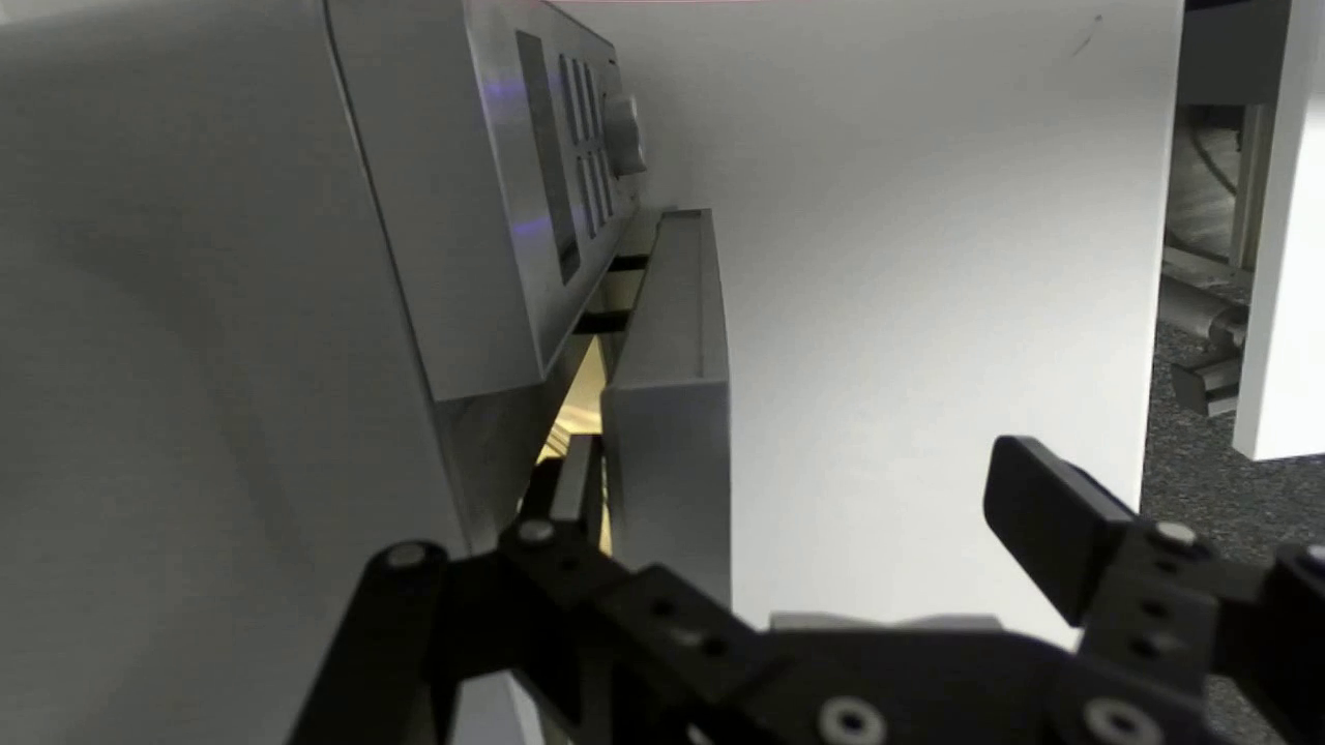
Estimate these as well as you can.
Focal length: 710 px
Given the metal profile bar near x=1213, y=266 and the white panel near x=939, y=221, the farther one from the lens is the metal profile bar.
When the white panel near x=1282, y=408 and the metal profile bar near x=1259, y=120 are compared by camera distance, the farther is the metal profile bar.
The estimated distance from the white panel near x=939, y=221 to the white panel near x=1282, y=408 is 408 mm.
